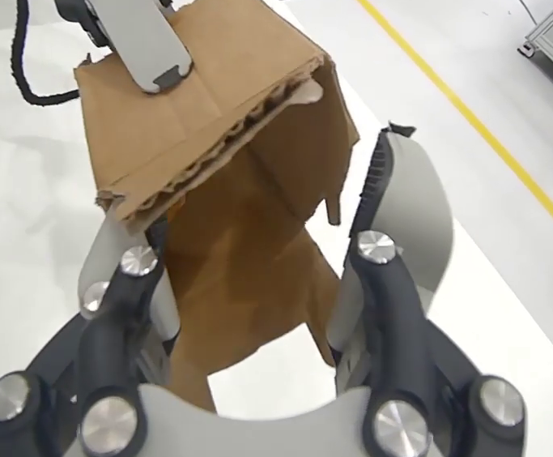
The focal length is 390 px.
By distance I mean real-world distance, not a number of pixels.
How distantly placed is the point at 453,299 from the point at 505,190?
1.501 meters

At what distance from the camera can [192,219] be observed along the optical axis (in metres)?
0.168

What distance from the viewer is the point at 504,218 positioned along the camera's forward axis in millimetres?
1657

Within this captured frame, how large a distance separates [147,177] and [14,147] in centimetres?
37.2

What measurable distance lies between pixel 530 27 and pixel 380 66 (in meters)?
2.181

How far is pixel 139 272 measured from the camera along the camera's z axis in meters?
0.086

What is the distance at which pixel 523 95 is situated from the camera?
90.86 inches

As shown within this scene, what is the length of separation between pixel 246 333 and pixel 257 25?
11.7cm

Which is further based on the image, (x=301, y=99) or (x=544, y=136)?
(x=544, y=136)

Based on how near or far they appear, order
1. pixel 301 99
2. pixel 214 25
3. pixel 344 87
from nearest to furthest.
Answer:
1. pixel 301 99
2. pixel 214 25
3. pixel 344 87

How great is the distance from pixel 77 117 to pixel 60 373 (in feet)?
1.410

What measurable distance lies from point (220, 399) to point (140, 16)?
33.1 centimetres

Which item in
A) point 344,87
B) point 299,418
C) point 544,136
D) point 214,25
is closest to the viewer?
point 299,418

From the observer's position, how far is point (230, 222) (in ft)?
0.558

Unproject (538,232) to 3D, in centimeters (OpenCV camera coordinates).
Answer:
(112.4, 2.4, 170.0)

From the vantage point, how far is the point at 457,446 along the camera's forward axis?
68 mm

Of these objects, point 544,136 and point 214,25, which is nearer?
point 214,25

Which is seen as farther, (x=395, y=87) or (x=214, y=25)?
(x=395, y=87)

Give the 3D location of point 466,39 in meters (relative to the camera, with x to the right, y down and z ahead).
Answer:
(1.251, -1.235, 2.414)

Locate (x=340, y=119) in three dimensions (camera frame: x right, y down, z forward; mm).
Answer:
(19, -35, 124)

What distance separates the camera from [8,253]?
0.351 metres

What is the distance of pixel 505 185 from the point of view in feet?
5.812

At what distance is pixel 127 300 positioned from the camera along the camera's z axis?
0.081m
